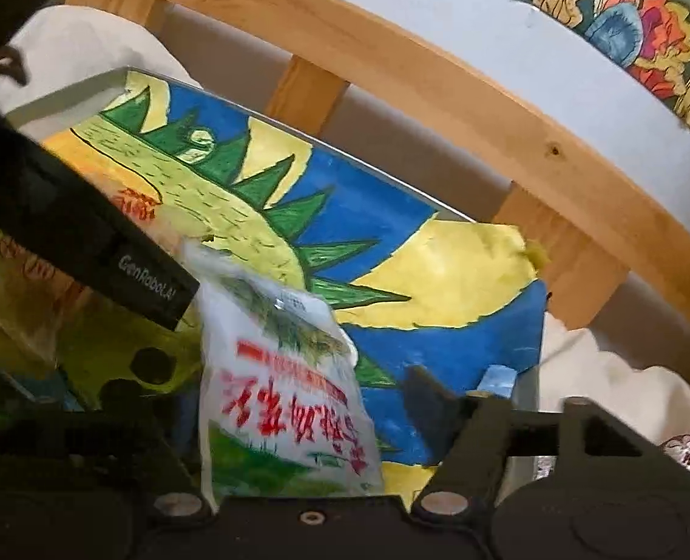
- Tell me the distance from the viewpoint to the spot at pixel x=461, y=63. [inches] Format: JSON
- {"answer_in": 11.4}
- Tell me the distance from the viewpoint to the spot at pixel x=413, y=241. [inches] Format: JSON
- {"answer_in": 12.4}
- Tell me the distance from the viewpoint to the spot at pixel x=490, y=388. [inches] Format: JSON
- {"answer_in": 9.0}
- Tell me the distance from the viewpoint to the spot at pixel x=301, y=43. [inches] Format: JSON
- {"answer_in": 12.0}
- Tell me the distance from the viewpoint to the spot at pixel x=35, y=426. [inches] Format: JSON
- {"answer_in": 2.8}
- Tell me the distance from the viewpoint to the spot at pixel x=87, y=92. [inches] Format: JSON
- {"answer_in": 11.4}
